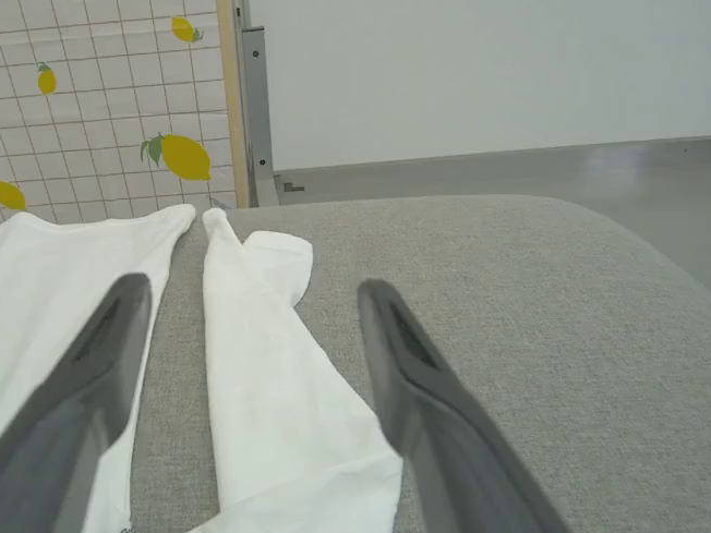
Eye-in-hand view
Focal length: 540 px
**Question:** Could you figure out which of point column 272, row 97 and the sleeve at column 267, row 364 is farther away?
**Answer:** point column 272, row 97

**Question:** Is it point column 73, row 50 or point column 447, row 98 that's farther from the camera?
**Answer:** point column 447, row 98

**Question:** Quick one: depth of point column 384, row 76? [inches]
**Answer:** ~42.0 in

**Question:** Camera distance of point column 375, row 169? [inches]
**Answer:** ~47.7 in

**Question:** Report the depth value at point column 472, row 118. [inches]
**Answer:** ~45.5 in

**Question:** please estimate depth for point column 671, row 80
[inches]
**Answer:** ~46.8 in

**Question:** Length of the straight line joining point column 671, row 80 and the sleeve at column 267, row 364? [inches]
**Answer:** ~47.0 in

